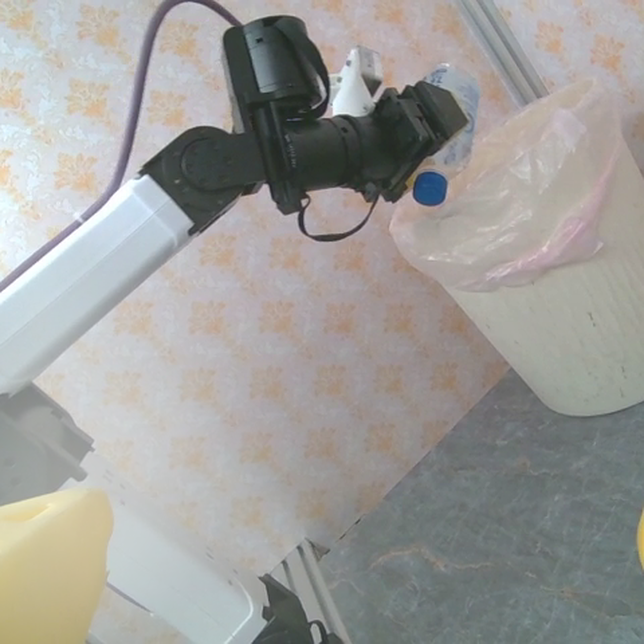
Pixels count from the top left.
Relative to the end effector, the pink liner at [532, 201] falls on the right.
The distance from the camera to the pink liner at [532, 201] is 0.46 m.
